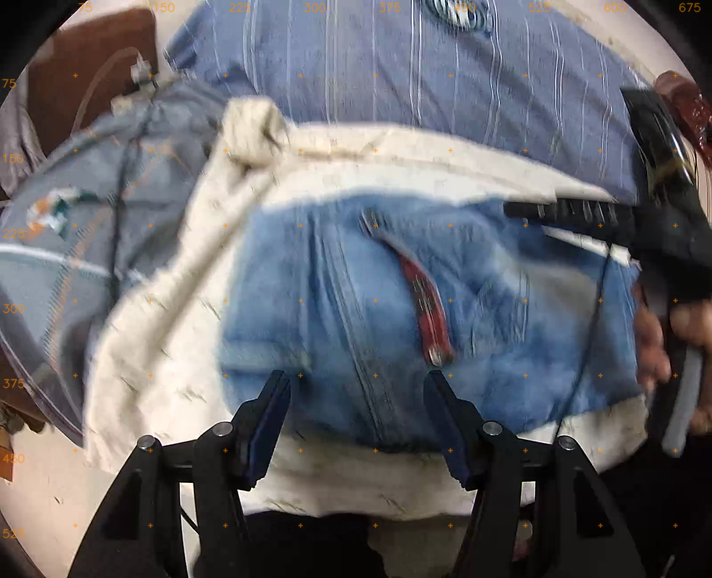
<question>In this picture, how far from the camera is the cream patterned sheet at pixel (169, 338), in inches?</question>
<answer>7.3 inches</answer>
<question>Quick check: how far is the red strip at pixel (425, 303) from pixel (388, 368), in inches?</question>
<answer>1.8 inches</answer>
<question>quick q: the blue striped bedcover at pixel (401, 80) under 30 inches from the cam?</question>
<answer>Yes</answer>
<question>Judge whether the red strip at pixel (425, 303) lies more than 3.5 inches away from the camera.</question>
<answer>Yes</answer>
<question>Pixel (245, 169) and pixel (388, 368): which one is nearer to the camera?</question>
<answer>Pixel (388, 368)</answer>
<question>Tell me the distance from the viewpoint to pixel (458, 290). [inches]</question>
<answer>6.7 inches</answer>
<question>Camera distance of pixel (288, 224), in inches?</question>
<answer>7.1 inches</answer>
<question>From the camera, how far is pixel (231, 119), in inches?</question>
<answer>10.8 inches</answer>
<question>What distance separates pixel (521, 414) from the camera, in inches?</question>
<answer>5.2 inches</answer>
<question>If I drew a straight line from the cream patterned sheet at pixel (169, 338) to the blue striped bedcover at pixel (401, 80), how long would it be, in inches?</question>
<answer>19.8 inches</answer>
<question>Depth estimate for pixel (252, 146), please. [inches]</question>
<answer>11.4 inches</answer>
